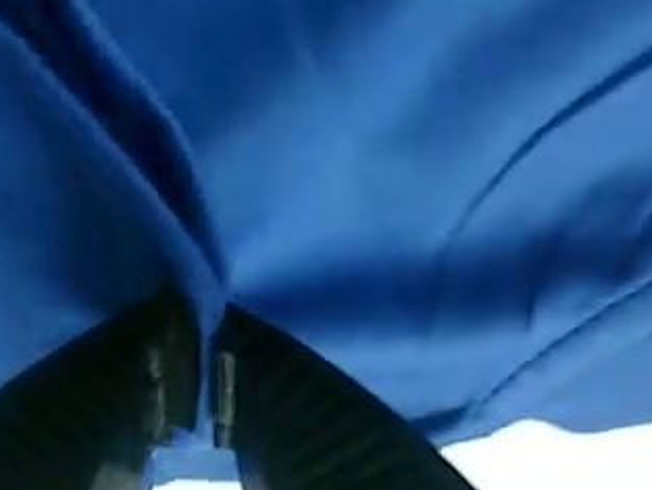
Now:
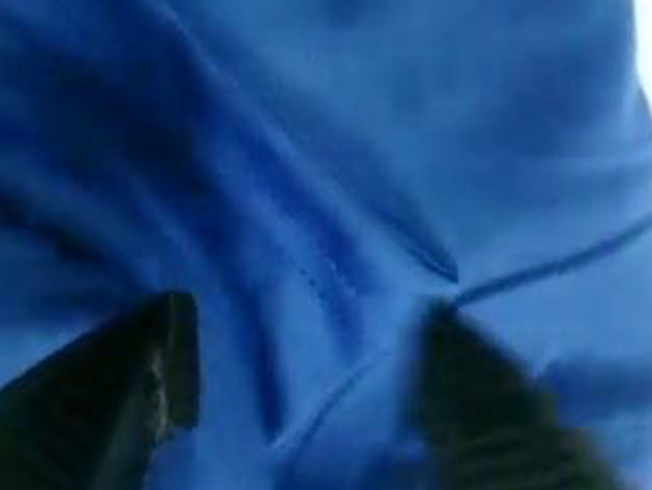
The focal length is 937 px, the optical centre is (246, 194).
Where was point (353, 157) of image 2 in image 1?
out of view
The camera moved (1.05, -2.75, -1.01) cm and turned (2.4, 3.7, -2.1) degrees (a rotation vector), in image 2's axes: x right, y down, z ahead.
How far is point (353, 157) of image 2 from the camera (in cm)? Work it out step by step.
Match in image 1: out of view, so can't triangulate
Estimated depth ≈ 14.5 cm
